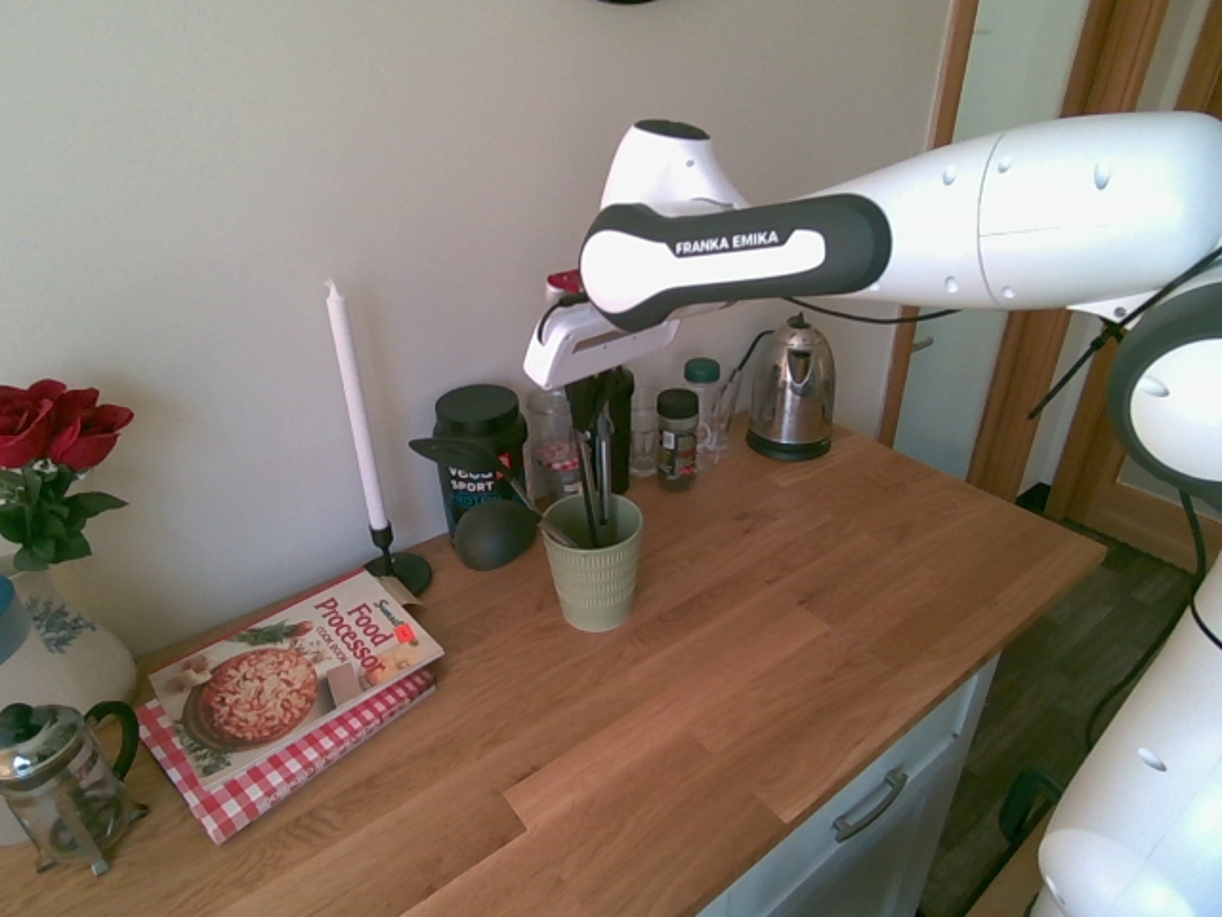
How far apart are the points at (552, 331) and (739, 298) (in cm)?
23.9
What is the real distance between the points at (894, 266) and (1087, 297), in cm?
10.8
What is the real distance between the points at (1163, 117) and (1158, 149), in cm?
2.6
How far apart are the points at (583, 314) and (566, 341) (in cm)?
3.5
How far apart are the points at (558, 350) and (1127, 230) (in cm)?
46.5
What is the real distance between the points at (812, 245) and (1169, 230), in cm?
18.8
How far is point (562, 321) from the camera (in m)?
0.72
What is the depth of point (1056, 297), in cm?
44.2
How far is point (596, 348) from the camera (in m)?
0.77
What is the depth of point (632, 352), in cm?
82.9
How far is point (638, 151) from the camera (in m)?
0.65
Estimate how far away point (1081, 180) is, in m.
0.40
